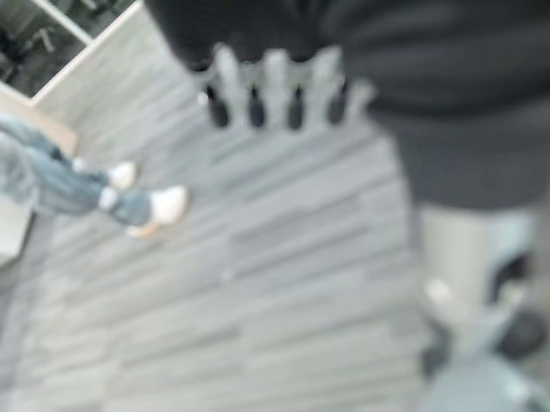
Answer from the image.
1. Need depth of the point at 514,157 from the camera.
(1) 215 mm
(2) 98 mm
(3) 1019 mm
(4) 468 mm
2
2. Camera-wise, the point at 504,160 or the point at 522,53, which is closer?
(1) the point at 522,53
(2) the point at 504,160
1
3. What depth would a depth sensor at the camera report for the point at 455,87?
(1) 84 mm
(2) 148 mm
1
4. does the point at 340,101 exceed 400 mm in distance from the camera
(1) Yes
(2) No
2
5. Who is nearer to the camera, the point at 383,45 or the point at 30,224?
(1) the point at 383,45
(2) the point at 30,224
1
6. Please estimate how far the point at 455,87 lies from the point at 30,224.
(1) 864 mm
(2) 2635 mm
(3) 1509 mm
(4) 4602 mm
3
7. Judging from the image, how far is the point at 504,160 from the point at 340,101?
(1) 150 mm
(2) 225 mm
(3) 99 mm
3
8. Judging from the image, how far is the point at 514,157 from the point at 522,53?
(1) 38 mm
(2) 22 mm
1
